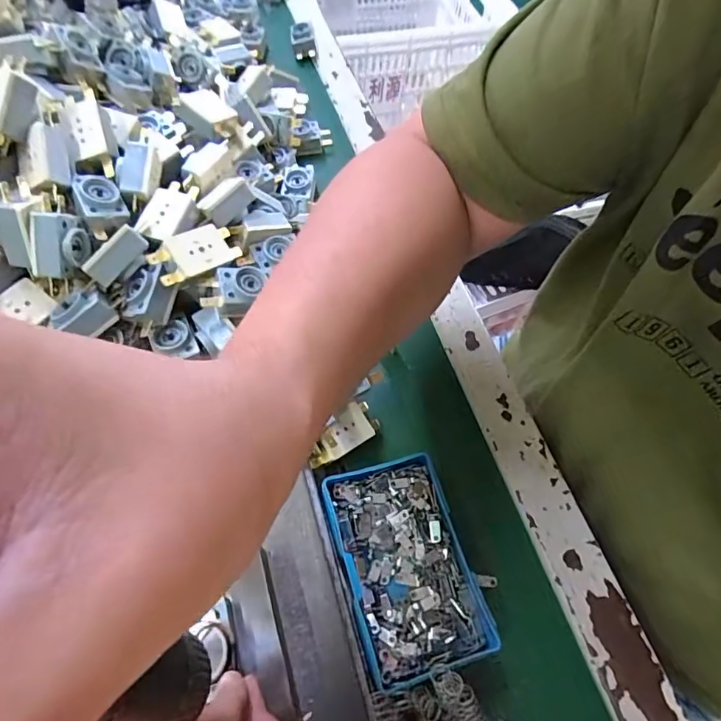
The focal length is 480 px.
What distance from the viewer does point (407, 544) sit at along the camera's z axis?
297 millimetres

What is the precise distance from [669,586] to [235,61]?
555 mm

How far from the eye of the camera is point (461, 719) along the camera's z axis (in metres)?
0.247

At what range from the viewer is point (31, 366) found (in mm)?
73

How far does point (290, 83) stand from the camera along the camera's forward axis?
0.480 meters

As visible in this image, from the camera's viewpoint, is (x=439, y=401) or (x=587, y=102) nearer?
(x=587, y=102)

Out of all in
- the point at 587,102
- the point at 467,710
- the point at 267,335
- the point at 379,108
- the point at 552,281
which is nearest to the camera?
the point at 267,335

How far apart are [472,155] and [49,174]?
10.01 inches

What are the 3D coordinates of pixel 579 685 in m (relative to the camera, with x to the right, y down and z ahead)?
(0.125, 0.186, 0.276)

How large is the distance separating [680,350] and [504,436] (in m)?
0.124

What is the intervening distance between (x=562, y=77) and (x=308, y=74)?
0.412m

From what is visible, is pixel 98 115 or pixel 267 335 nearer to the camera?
pixel 267 335

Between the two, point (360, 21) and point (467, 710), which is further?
point (360, 21)

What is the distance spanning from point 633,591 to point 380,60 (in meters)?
0.914

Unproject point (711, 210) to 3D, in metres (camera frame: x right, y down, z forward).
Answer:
(0.147, -0.063, 0.202)

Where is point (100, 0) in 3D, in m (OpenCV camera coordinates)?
(-0.229, -0.318, 0.425)

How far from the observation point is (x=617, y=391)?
0.972 feet

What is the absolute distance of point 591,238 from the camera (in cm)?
29.8

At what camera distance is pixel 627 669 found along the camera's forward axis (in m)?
0.274

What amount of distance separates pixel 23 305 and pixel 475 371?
0.305 metres

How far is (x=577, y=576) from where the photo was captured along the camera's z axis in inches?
11.74

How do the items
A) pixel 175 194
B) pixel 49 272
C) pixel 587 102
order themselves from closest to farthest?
1. pixel 587 102
2. pixel 49 272
3. pixel 175 194

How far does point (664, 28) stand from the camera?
0.184 meters
